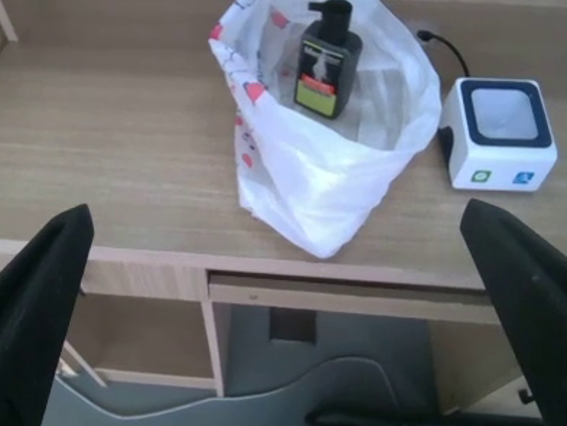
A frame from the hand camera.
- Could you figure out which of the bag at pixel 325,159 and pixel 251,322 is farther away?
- Pixel 251,322.
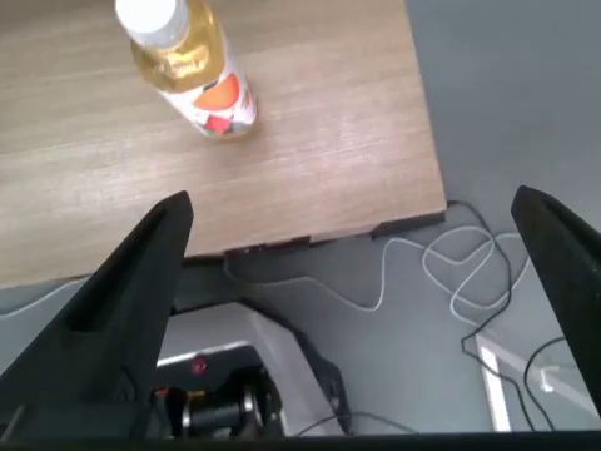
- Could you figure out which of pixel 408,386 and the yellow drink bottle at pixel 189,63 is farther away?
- Pixel 408,386.
